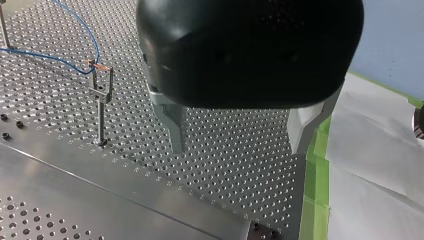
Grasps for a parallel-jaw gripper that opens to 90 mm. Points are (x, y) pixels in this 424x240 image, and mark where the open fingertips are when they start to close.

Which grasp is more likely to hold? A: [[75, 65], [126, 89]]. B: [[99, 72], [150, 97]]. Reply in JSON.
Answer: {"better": "A", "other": "finger_hits_object"}

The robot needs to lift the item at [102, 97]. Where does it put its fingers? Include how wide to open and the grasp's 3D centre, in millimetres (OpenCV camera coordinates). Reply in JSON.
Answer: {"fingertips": [[79, 80], [122, 79]], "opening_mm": 58, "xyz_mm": [-160, -66, 433]}

